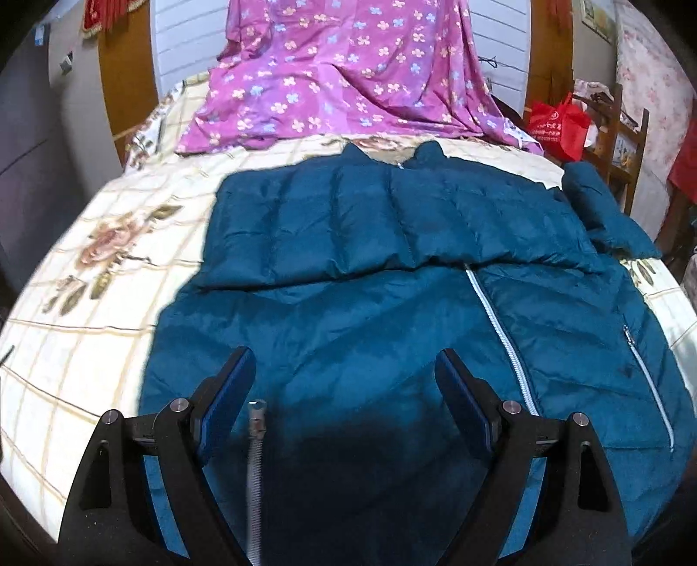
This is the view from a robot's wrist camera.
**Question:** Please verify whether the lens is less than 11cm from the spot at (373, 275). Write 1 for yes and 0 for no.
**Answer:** 0

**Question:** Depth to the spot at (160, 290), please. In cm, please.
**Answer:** Around 24.2cm.

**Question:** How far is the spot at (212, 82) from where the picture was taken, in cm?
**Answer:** 58.8cm or so.

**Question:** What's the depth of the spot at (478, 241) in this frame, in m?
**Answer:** It's about 0.223m away.

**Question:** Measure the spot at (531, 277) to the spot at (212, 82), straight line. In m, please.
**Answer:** About 0.947m.

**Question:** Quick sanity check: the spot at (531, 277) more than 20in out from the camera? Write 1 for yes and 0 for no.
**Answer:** 0

